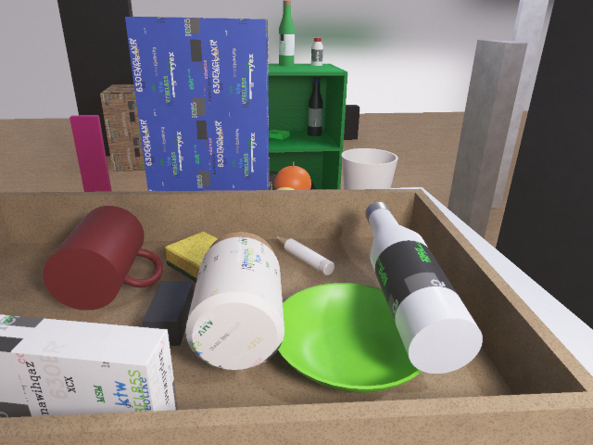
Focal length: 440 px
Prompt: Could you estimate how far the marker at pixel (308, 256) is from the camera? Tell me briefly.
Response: Estimated at 22.8 inches.

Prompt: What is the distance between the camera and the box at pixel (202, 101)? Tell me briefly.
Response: It's about 26.1 inches away.

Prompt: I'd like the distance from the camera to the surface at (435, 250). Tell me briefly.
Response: Roughly 22.2 inches from the viewpoint.

